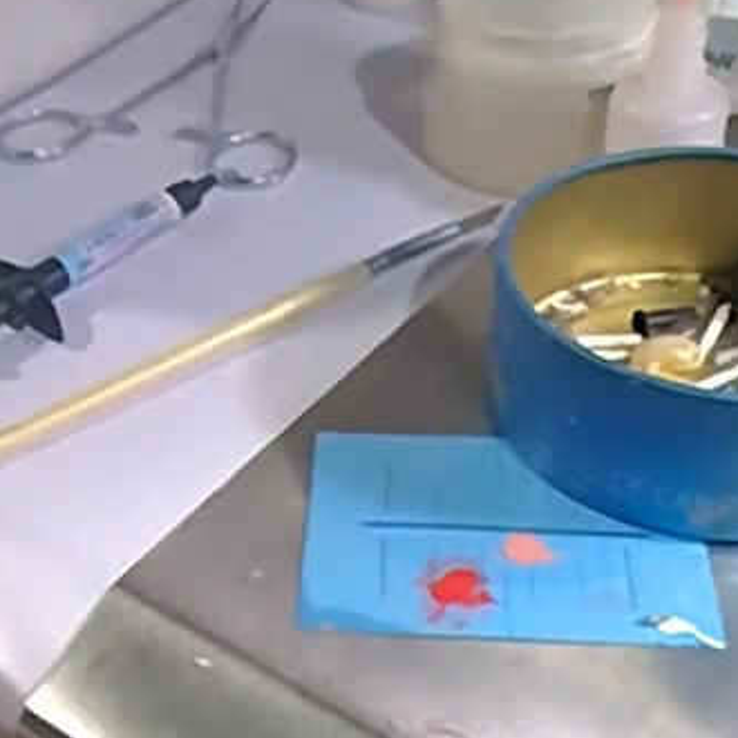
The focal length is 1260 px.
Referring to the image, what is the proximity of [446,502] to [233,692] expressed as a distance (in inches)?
2.56

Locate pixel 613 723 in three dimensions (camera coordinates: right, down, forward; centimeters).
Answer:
(4.5, 6.4, 22.8)

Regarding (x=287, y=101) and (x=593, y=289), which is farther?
(x=287, y=101)

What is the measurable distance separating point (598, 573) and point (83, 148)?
227mm

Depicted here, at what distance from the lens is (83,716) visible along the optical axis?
237 millimetres

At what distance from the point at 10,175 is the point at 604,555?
0.228 meters

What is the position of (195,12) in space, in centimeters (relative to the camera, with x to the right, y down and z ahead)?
(-6.3, -12.9, 46.2)

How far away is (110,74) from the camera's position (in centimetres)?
42.5

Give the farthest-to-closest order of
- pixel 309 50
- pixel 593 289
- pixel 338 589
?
pixel 309 50 > pixel 593 289 > pixel 338 589

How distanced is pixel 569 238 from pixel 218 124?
138 mm

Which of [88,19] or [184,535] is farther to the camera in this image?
[88,19]

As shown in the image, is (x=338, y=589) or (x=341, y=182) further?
(x=341, y=182)

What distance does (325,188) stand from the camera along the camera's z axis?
1.281 ft

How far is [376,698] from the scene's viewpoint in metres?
0.232

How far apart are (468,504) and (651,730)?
2.54 inches

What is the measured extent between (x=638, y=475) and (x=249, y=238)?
0.513 feet

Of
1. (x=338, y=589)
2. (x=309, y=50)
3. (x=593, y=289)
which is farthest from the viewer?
(x=309, y=50)

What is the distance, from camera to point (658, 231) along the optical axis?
32.9cm

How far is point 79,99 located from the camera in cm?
41.7

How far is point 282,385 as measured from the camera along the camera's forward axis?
304 mm

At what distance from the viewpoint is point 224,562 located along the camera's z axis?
260 mm

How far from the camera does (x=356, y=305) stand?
32.9cm

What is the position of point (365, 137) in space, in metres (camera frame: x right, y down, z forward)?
(-0.001, -0.074, 0.409)
